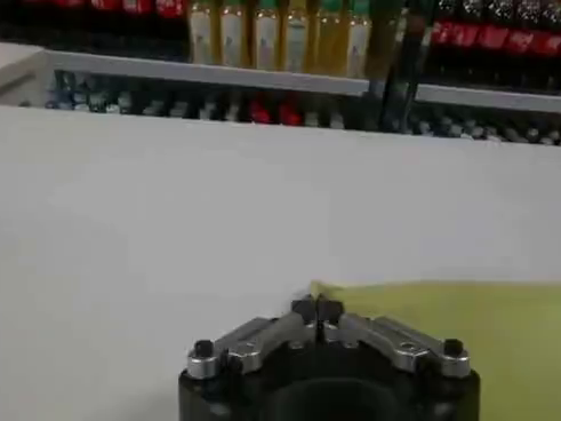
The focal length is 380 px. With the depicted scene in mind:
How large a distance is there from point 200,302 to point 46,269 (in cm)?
9.7

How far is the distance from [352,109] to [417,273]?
2.977ft

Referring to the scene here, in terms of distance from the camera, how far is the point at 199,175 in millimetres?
341

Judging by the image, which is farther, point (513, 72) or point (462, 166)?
point (513, 72)

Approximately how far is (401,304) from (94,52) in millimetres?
922

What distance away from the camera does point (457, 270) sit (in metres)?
0.264

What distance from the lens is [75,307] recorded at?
210 mm

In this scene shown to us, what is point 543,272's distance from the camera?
0.885 ft

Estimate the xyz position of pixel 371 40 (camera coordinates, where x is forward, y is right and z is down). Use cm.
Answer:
(88.9, 21.7, -40.2)

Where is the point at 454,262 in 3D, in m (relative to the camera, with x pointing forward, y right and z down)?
(0.272, 0.128, 0.038)

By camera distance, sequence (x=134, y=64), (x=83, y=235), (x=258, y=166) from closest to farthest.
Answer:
(x=83, y=235)
(x=258, y=166)
(x=134, y=64)

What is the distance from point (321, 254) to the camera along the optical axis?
0.266m

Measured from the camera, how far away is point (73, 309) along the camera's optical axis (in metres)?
0.208

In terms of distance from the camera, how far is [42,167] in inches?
12.82

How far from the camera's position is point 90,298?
0.216 meters

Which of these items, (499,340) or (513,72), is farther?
(513,72)

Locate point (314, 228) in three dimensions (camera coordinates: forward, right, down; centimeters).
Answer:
(29.1, 2.7, 1.4)

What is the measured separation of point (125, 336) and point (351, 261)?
0.489 ft

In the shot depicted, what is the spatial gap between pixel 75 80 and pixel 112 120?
863 millimetres

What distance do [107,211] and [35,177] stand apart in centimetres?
8.0

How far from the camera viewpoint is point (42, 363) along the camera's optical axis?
181 mm

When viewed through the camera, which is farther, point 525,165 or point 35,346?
point 525,165

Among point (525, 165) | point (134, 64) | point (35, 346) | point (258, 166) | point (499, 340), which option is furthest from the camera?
point (134, 64)
